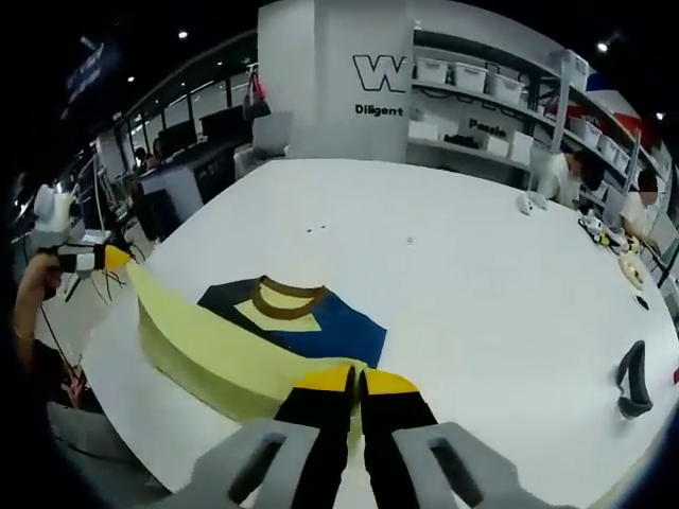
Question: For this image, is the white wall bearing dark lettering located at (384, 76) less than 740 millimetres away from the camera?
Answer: No

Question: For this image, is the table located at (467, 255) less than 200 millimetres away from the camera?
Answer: No

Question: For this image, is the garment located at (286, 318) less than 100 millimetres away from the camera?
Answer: No

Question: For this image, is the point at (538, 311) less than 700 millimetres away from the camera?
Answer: Yes

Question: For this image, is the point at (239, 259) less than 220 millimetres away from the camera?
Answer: No

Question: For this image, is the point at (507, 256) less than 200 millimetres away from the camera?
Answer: No

